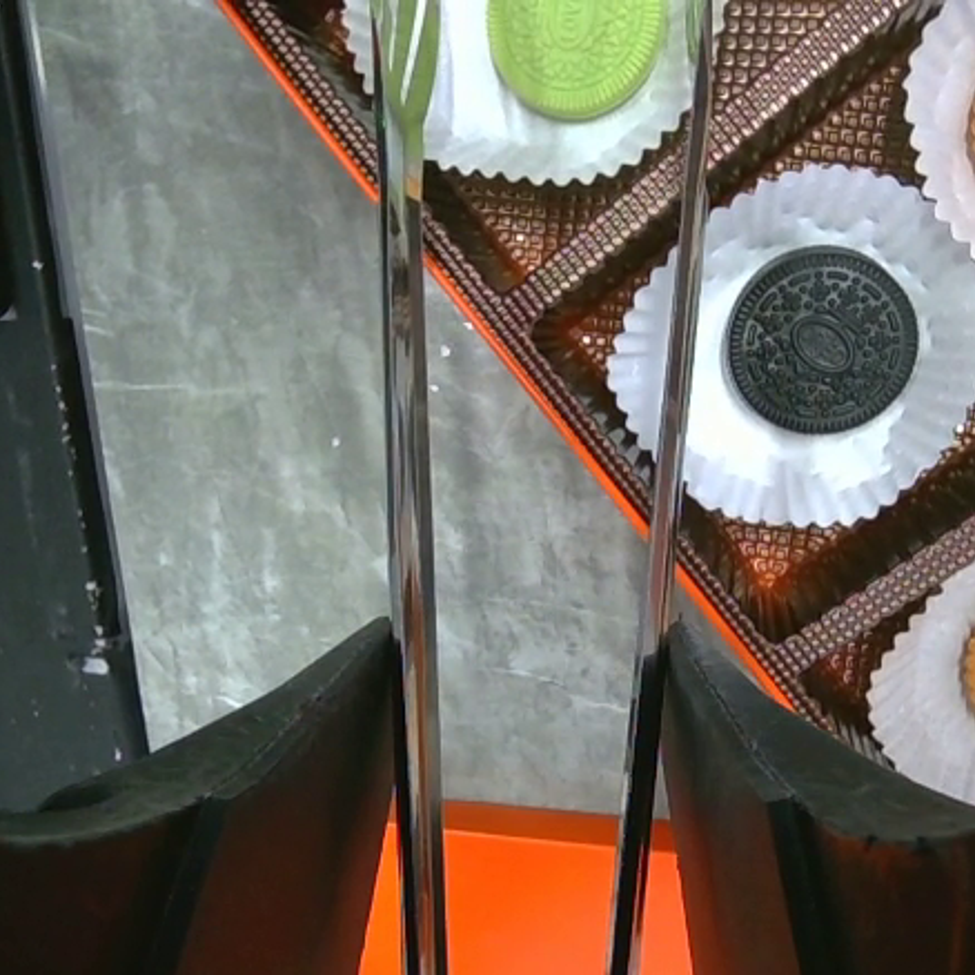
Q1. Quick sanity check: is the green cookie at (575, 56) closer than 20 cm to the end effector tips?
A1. yes

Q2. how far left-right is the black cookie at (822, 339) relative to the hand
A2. 0.071 m to the right

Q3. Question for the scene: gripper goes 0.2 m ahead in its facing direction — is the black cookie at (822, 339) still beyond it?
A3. no

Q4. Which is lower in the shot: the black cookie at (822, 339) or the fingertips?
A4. the fingertips

